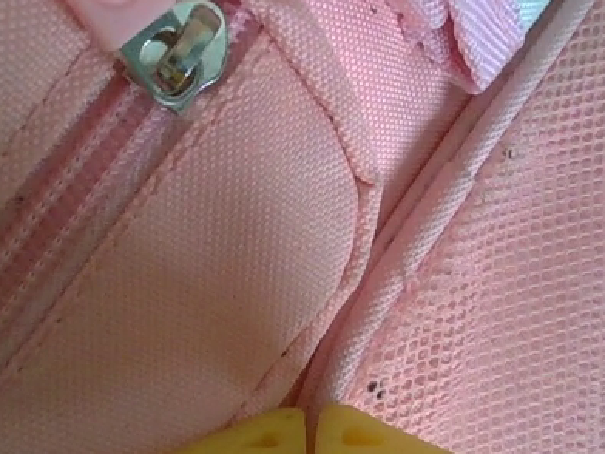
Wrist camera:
deeper of point (33, 255) and point (550, 118):
point (550, 118)
point (550, 118) / point (463, 405) distance:
0.050 m
point (289, 118) depth from viewpoint:
0.078 m
camera depth of point (195, 104):
0.072 m
